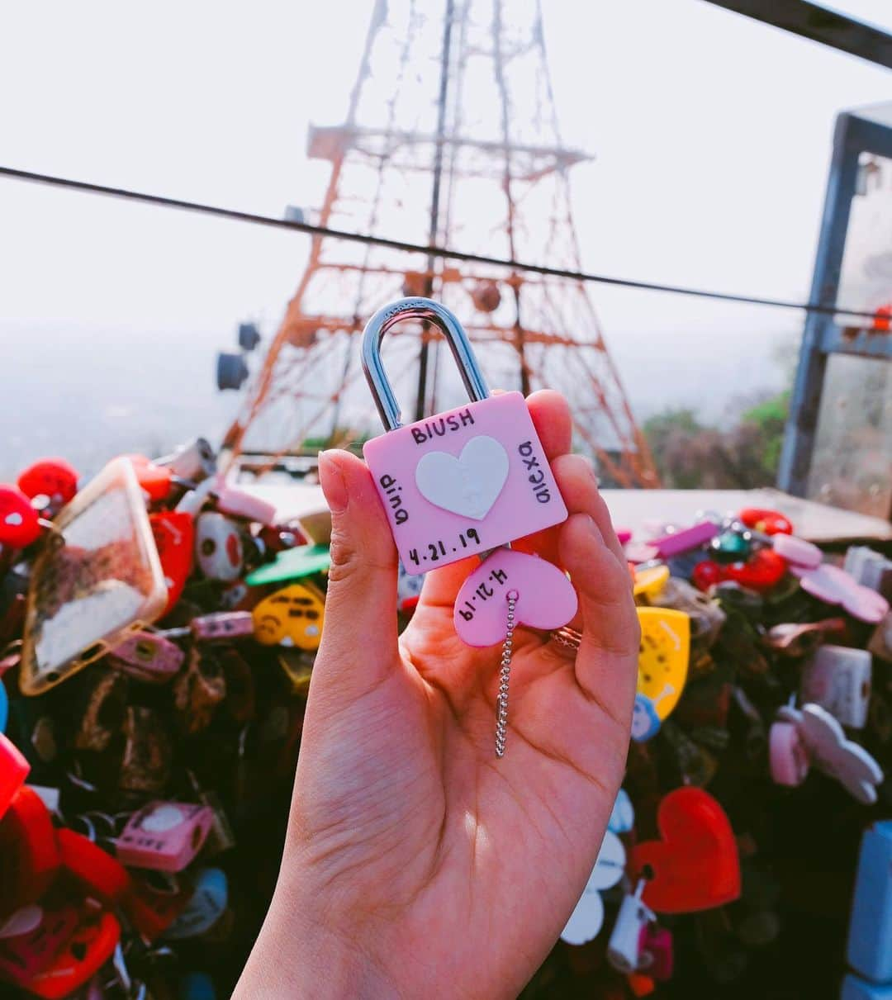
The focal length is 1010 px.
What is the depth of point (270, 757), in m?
0.398
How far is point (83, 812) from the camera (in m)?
0.363
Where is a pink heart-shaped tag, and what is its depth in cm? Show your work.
Position in the image: (493, 597)
Edge pixels: (453, 613), (571, 583)
Size in the image = √((571 - 453)² + (613 - 583)²) = 122 px
Actual size ≈ 3.2 cm
Depth = focal length × actual size / size in the image = 1010 × 3.2 / 122 = 26.5 cm
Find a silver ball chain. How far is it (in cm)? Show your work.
Position in the image: (504, 678)
Edge pixels: (498, 756), (512, 590)
Size in the image = √((512 - 498)² + (756 - 590)²) = 167 px
Actual size ≈ 4.5 cm
Depth = focal length × actual size / size in the image = 1010 × 4.5 / 167 = 27.2 cm
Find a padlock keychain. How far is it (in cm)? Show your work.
Position in the image: (470, 494)
Edge pixels: (398, 302), (502, 754)
Size in the image = √((502 - 398)² + (754 - 302)²) = 464 px
Actual size ≈ 12.1 cm
Depth = focal length × actual size / size in the image = 1010 × 12.1 / 464 = 26.3 cm
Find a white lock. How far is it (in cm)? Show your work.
Position in the image: (629, 933)
Edge pixels: (622, 972), (641, 879)
Size in the image = √((641 - 622)² + (972 - 879)²) = 95 px
Actual size ≈ 3.9 cm
Depth = focal length × actual size / size in the image = 1010 × 3.9 / 95 = 41.5 cm
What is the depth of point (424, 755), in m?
0.268
